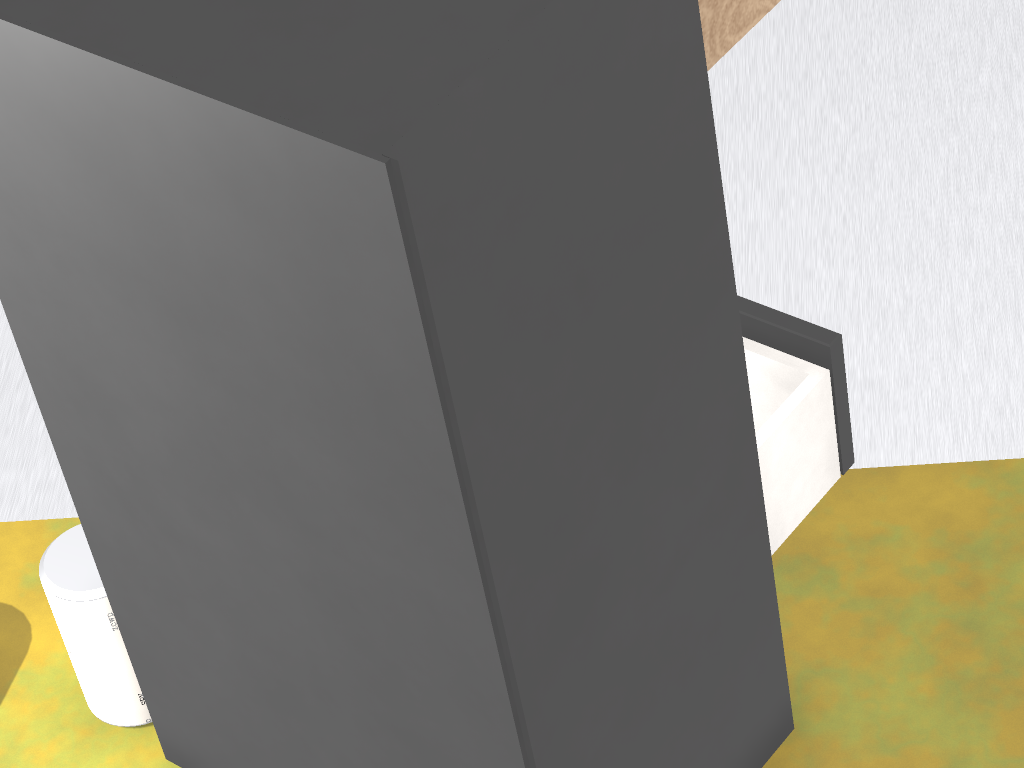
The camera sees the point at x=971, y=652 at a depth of one hundred seventy-two centimetres.
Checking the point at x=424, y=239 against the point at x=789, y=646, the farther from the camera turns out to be the point at x=789, y=646.
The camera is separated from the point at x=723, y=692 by one hundred sixty-one centimetres.
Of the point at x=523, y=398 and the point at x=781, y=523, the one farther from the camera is the point at x=781, y=523.
